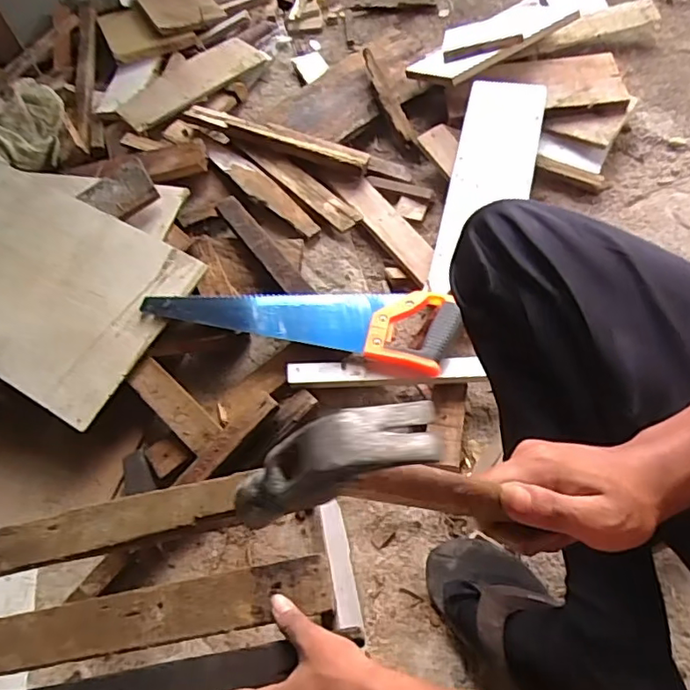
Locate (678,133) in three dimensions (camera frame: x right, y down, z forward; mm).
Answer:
(553, -351, 934)

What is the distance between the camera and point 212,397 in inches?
29.96

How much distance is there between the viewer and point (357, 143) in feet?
3.209

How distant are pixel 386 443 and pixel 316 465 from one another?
0.028 metres

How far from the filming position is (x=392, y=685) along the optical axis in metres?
0.353

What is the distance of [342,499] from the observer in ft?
2.210

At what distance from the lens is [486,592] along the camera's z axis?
0.570 metres

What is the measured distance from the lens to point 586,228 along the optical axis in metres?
0.509

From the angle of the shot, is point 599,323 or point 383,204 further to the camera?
point 383,204

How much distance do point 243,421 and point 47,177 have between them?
537 mm

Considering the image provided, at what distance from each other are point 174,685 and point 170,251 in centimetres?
54.8

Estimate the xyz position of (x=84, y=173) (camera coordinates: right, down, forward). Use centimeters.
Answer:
(-43.4, -28.6, 95.6)

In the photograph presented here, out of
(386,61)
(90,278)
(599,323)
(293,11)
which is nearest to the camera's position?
(599,323)

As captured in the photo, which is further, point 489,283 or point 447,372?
point 447,372

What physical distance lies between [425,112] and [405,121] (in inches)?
1.91

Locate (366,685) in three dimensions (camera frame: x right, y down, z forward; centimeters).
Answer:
(1.4, 22.0, 35.8)

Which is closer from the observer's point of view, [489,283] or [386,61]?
[489,283]

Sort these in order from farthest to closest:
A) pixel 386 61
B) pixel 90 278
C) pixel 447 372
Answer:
pixel 386 61, pixel 90 278, pixel 447 372

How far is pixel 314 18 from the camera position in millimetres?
1196

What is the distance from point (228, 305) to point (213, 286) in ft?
0.237

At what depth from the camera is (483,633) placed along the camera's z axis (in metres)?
0.543

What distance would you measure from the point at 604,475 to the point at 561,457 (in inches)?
0.97

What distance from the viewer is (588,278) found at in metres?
0.467
